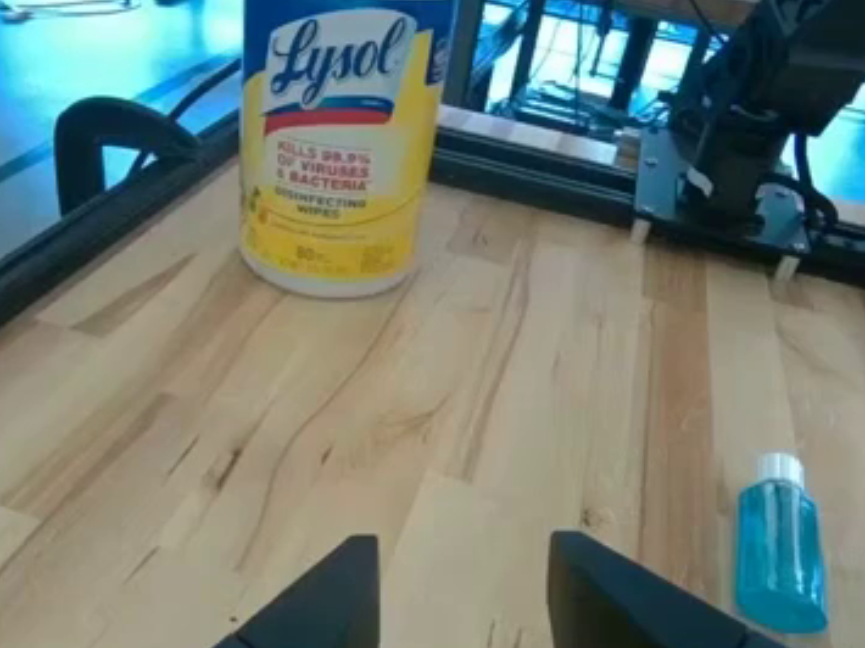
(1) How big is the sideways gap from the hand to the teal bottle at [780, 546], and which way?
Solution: 14.5cm right.
